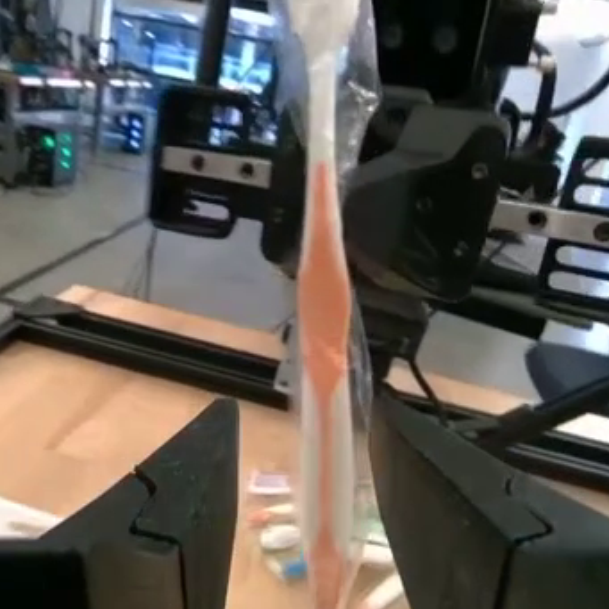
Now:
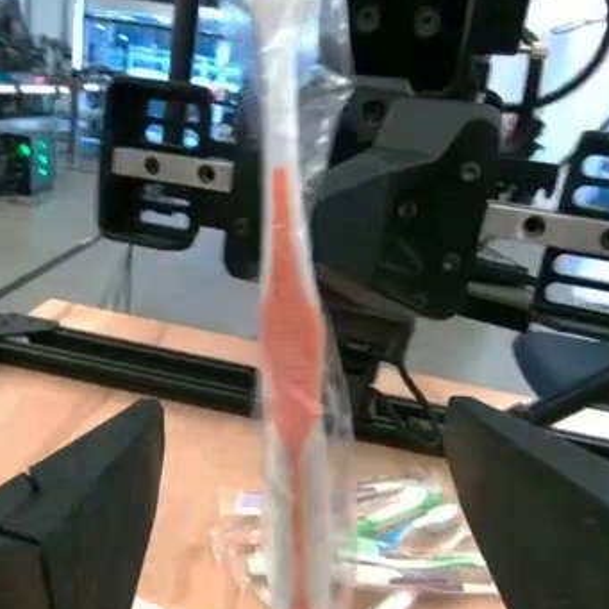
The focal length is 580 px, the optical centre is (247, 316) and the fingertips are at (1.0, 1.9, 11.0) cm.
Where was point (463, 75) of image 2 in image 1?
[476, 87]
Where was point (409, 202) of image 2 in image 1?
[426, 198]
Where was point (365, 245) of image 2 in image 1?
[386, 232]
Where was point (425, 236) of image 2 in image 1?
[439, 227]
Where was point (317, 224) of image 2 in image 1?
[346, 211]
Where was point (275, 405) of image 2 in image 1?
[310, 354]
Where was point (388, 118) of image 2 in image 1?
[409, 123]
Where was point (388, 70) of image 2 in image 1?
[409, 81]
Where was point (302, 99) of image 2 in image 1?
[339, 109]
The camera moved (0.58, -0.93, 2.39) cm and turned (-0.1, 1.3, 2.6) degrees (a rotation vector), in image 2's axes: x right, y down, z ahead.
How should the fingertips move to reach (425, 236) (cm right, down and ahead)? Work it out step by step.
In image 1: (439, 227)
Lens distortion: small
With the camera's turn undone = (439, 227) rotated by (0.1, -1.3, -2.6) degrees = (420, 218)
Shift in y = 218 - 236 = -18 px
Pixels from centre = 218 - 316 = -98 px
Depth = (focal length · move down - pixels from centre · move ahead) / shift = (580 · (-0.93) - (-98) · 2.39) / (-18) = (-539.4 - (-234.22)) / (-18) = -305.18 / (-18) = 17.0 cm
Right of the camera = (x - centre x) · depth / focal length = (425 - 247) · 17.0 / 580 = 5.2 cm
Down from the camera = (y - centre y) · depth / focal length = (236 - 316) · 17.0 / 580 = -2.3 cm
From the fingertips = (right, down, depth) - fingertips = (5.2, -2.3, 17.0) - (1.0, 1.9, 11.0) = (4.2, -4.2, 6.0) cm
Between the fingers? no
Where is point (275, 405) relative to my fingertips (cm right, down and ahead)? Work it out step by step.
In image 1: (310, 354)
Lens distortion: small
With the camera's turn undone = (310, 354) rotated by (0.1, -1.3, -2.6) degrees = (298, 350)
Shift in y = 350 - 405 = -55 px
Pixels from centre = 350 - 316 = 34 px
Depth = (focal length · move down - pixels from centre · move ahead) / shift = (580 · (-0.93) - 34 · 2.39) / (-55) = (-539.4 - 81.26) / (-55) = -620.66 / (-55) = 11.3 cm
Right of the camera = (x - centre x) · depth / focal length = (275 - 247) · 11.3 / 580 = 0.5 cm
Down from the camera = (y - centre y) · depth / focal length = (405 - 316) · 11.3 / 580 = 1.7 cm
From the fingertips = (right, down, depth) - fingertips = (0.5, 1.7, 11.3) - (1.0, 1.9, 11.0) = (-0.5, -0.2, 0.3) cm
Between the fingers? yes
